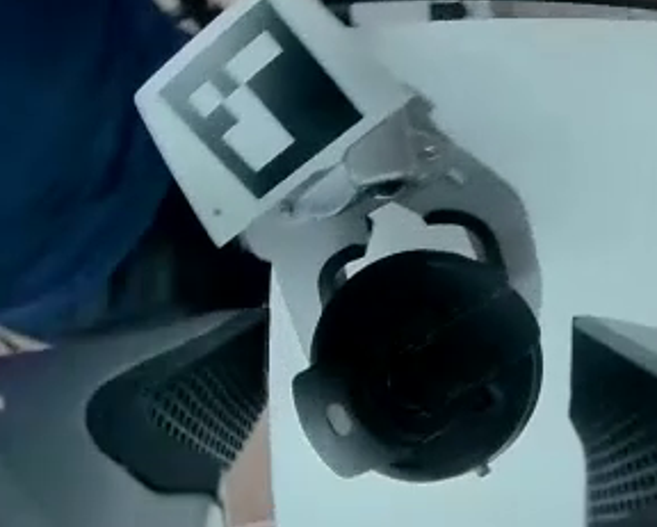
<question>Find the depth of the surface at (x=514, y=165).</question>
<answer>0.295 m</answer>
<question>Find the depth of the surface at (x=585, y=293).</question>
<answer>0.269 m</answer>
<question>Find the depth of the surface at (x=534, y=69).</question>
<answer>0.292 m</answer>
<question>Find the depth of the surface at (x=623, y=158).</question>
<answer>0.259 m</answer>
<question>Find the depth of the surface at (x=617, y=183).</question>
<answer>0.261 m</answer>
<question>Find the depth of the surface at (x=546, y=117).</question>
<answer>0.286 m</answer>
